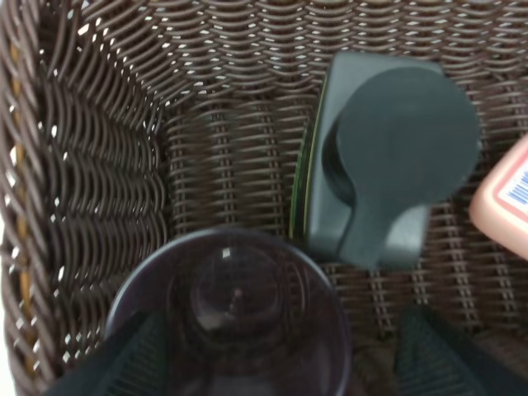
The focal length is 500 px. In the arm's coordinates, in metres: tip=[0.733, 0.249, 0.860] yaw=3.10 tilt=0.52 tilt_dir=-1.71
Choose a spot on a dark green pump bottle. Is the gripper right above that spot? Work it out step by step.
Dark green pump bottle: pixel (387, 164)
Going straight down, the gripper lands at: (260, 292)
Error right in the image ≈ 0.022 m
Error up in the image ≈ 0.036 m
Image right, in the arm's axes = (cos(yaw), sin(yaw)) = (cos(3.10), sin(3.10)) = (-0.999, 0.042)
Image up, in the arm's axes = (-sin(yaw), cos(yaw)) = (-0.042, -0.999)
Move = error right × image right + error up × image up = 0.022 × (-0.999, 0.042) + 0.036 × (-0.042, -0.999) = (-0.023, -0.035) m
Goal = tip + move = (0.733, 0.249) + (-0.023, -0.035) = (0.710, 0.214) m
Distance to move = √((-0.023)² + (-0.035)²) = 0.042 m
Lined up (within 0.02 m)? 0.042 ≥ 0.02, so no
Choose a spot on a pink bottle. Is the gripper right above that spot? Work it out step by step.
Pink bottle: pixel (507, 198)
Going straight down, the gripper lands at: (260, 292)
Error right in the image ≈ 0.096 m
Error up in the image ≈ 0.040 m
Image right, in the arm's axes = (cos(yaw), sin(yaw)) = (cos(3.10), sin(3.10)) = (-0.999, 0.042)
Image up, in the arm's axes = (-sin(yaw), cos(yaw)) = (-0.042, -0.999)
Move = error right × image right + error up × image up = 0.096 × (-0.999, 0.042) + 0.040 × (-0.042, -0.999) = (-0.098, -0.036) m
Goal = tip + move = (0.733, 0.249) + (-0.098, -0.036) = (0.635, 0.213) m
Distance to move = √((-0.098)² + (-0.036)²) = 0.104 m
Lined up (within 0.02 m)? 0.104 ≥ 0.02, so no
